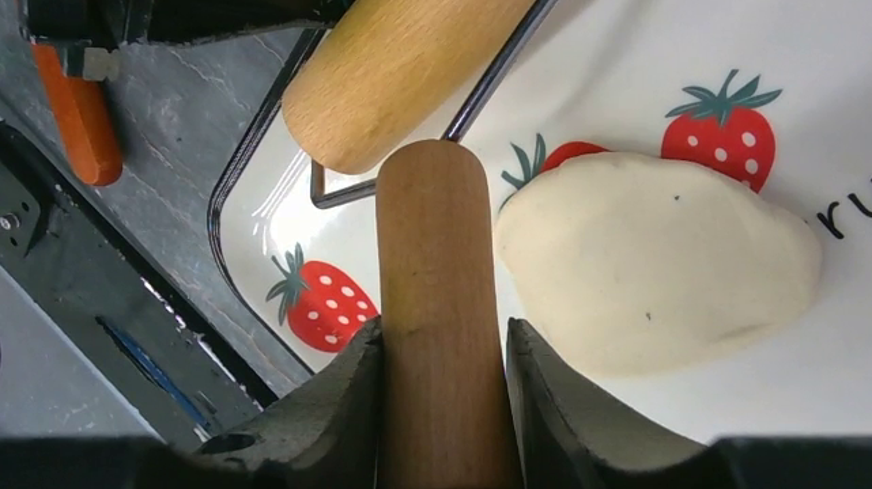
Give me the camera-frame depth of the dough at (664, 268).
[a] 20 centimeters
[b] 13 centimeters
[a]
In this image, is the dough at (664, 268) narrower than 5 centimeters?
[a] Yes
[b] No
[b]
